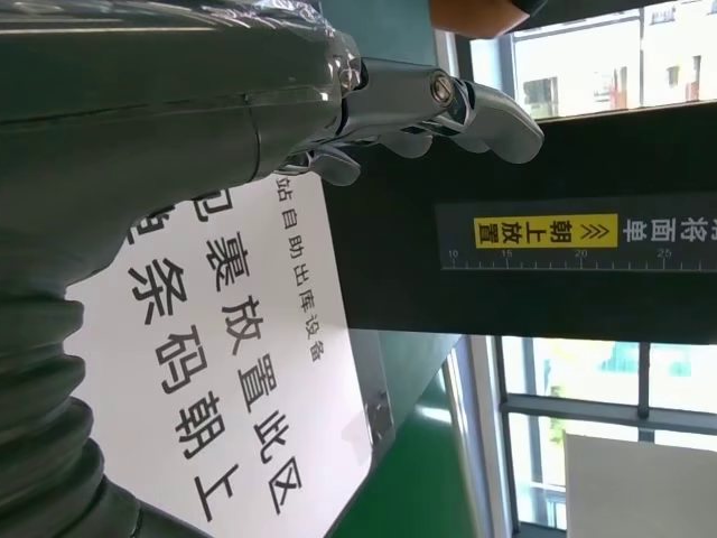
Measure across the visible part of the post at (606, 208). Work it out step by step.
Physical span ~ 14.8 cm
Edges: (606, 114), (606, 339)
Span in the image = 339 - 114 = 225 px
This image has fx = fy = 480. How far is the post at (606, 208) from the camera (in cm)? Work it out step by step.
Depth = focal length * physical span / span in the image = 480 * 14.8 / 225 = 31.6 cm
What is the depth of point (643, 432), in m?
2.86
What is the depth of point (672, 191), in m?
0.29
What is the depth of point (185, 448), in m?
0.26
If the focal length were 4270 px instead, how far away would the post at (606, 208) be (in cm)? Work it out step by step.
Depth = focal length * physical span / span in the image = 4270 * 14.8 / 225 = 280.9 cm
